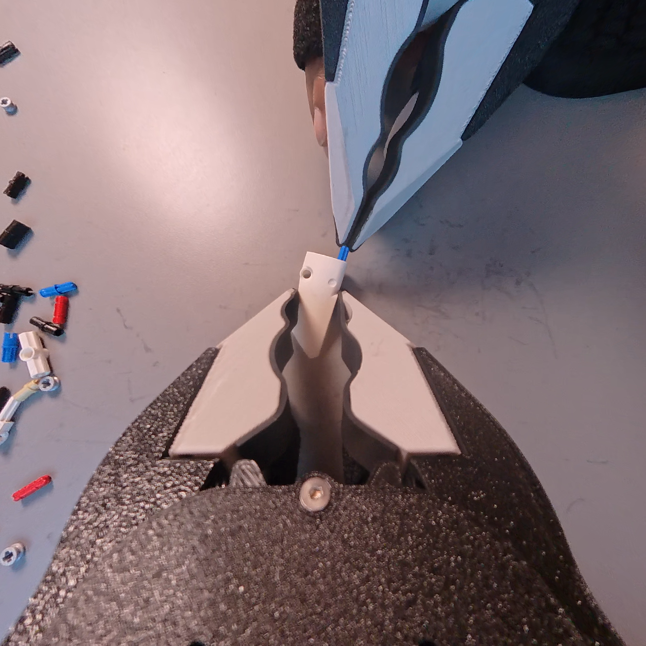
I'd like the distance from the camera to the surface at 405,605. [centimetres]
It's roughly 4.0 cm from the lens.

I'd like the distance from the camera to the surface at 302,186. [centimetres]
It's roughly 16.9 cm from the lens.

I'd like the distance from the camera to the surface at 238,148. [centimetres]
It's roughly 17.3 cm from the lens.

